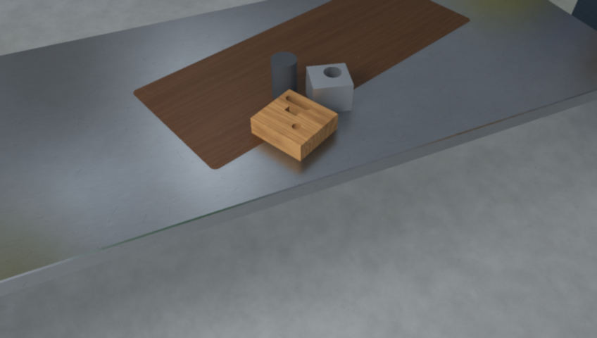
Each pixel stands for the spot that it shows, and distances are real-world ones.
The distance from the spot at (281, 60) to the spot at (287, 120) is 0.107 meters.
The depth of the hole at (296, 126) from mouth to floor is 0.007 meters.
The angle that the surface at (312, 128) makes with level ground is 0 degrees.
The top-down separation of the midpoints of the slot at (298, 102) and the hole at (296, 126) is 0.057 meters.
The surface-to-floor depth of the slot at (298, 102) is 0.015 meters.
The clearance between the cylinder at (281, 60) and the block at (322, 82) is 0.015 meters.
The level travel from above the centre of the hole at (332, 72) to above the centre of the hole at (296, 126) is 0.123 meters.
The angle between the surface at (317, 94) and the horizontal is 90 degrees.
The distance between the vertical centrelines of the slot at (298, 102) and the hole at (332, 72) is 0.075 meters.
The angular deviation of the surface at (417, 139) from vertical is 90 degrees.
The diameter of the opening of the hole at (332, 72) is 0.030 meters.
